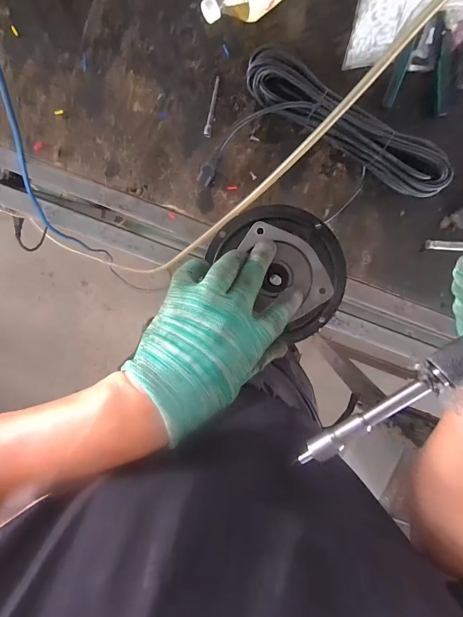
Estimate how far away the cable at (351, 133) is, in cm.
51.8
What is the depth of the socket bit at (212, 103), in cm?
52.8
